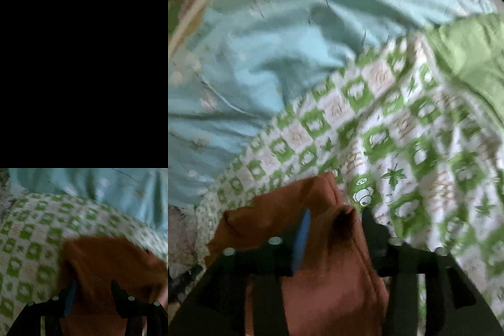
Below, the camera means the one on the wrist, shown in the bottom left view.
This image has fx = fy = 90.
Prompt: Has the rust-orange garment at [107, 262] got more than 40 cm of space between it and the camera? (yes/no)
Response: No.

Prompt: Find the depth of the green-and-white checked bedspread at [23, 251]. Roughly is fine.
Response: About 18 cm from the camera.

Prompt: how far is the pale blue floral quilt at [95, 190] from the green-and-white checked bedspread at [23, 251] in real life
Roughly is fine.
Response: My estimate is 27 cm.

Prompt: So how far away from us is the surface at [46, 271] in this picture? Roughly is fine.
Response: I'd estimate 17 cm.

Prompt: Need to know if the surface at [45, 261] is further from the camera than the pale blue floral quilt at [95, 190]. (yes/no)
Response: No.

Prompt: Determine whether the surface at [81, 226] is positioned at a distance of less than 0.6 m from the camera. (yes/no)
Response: Yes.

